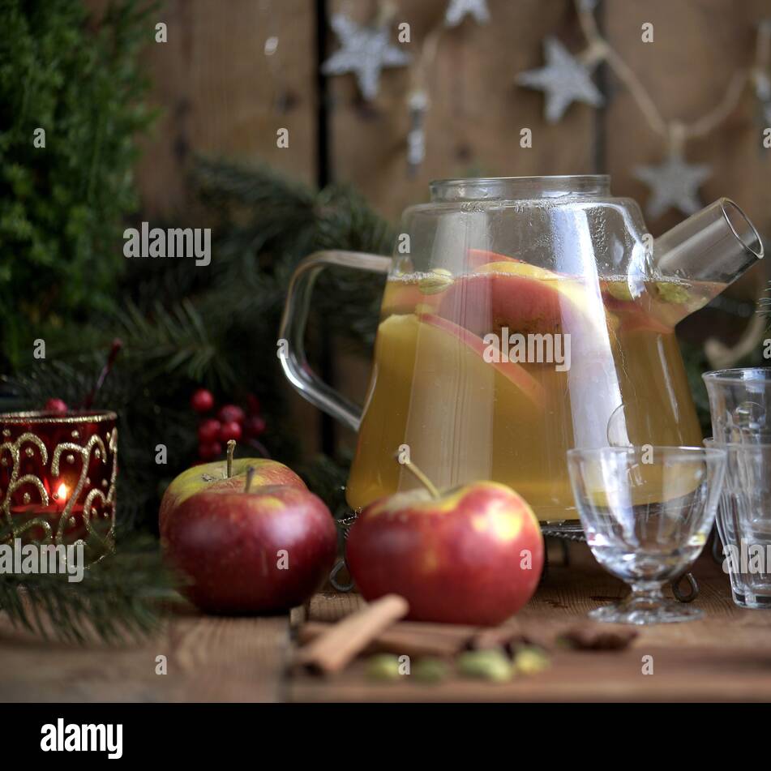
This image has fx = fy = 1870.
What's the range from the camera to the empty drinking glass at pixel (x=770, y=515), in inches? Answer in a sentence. Its depth is about 33.0in.
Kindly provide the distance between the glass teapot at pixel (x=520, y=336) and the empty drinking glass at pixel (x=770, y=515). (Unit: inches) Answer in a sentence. The distance is about 5.5in.
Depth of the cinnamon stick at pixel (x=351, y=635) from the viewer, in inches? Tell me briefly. Around 28.7in.
